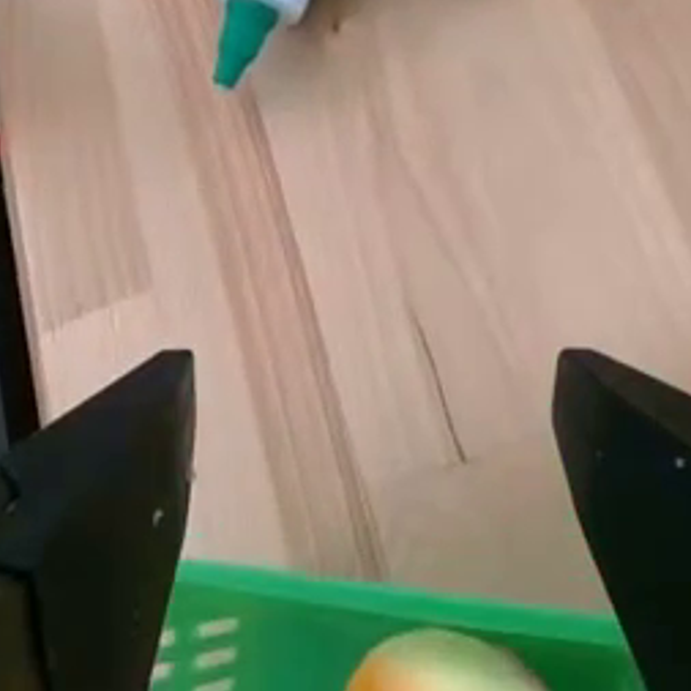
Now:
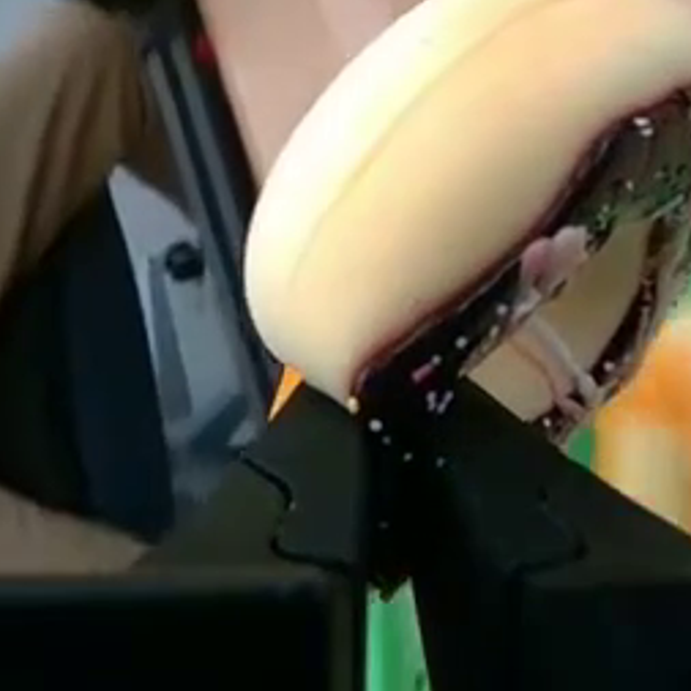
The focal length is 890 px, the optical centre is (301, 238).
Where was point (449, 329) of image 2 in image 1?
moved
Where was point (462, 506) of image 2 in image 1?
on the gripper
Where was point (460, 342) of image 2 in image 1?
moved
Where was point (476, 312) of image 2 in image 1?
moved
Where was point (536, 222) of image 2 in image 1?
out of view
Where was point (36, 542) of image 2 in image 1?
out of view
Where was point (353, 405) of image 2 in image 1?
on the gripper
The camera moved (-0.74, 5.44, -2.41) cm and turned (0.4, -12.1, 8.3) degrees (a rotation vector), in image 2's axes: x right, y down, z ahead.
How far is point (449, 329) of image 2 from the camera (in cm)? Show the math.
Match in image 1: it moved, so can't triangulate
Estimated depth: about 8.3 cm
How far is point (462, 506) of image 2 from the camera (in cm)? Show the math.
Match in image 1: it moves with the camera, so can't triangulate
Estimated depth: about 7.1 cm
